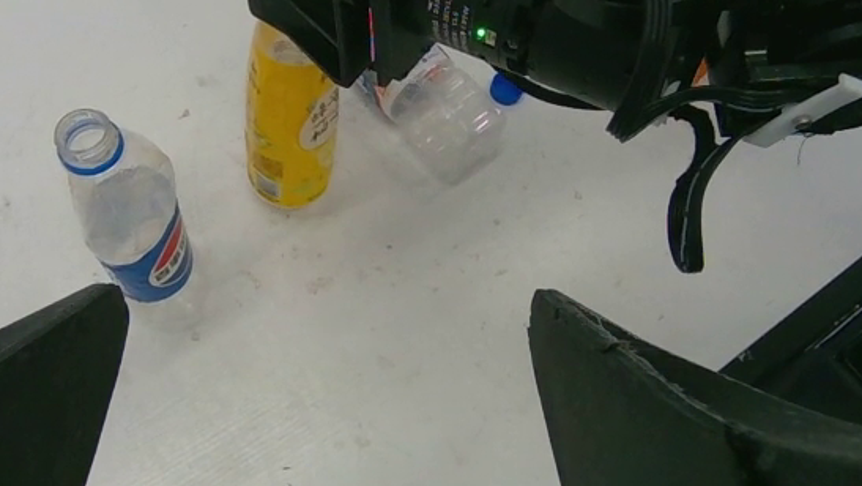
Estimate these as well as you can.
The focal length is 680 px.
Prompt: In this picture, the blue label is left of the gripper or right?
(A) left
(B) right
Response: A

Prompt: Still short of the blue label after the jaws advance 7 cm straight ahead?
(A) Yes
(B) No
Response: A

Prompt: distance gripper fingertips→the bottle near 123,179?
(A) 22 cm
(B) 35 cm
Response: A

